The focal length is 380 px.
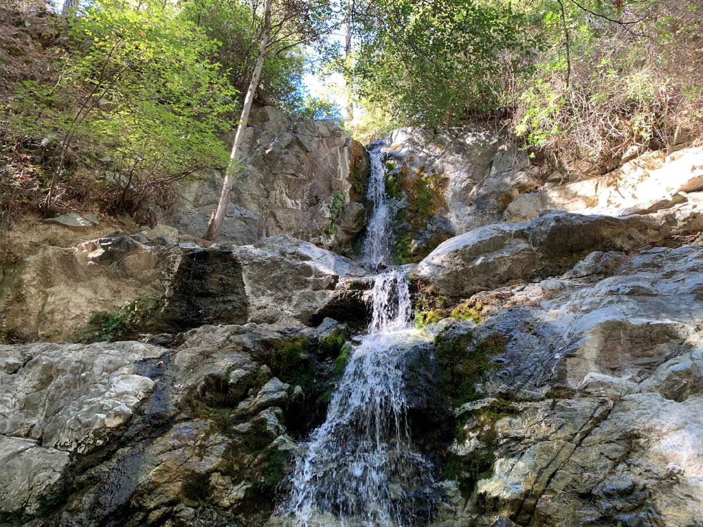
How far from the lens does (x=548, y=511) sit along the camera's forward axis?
10.1 feet

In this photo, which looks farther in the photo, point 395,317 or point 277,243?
point 277,243

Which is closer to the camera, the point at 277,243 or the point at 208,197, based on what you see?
the point at 277,243

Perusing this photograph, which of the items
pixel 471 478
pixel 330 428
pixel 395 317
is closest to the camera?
pixel 471 478

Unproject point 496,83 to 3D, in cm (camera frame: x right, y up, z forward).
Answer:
(407, 505, 1075)

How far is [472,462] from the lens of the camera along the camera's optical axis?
394 cm

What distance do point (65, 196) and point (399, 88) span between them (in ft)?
30.6

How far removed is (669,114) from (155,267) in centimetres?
1021

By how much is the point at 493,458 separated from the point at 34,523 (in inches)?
173

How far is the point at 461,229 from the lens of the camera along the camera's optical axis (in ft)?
35.0

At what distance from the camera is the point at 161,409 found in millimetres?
4566

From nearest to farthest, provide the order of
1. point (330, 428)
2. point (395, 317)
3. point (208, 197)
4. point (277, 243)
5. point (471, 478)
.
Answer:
point (471, 478), point (330, 428), point (395, 317), point (277, 243), point (208, 197)

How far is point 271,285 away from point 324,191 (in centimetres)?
542

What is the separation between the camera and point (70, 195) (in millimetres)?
7734

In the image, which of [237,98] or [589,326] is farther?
[237,98]

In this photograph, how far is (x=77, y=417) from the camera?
169 inches

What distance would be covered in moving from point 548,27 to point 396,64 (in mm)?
4304

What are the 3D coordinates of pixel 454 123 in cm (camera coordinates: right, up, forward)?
(323, 441, 1206)

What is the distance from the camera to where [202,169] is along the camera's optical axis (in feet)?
34.5

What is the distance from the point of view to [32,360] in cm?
505

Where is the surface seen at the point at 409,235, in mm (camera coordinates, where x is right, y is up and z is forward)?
(1632, 787, 10844)

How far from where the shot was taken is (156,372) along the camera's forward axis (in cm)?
501

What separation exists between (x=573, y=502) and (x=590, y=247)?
4.51 meters
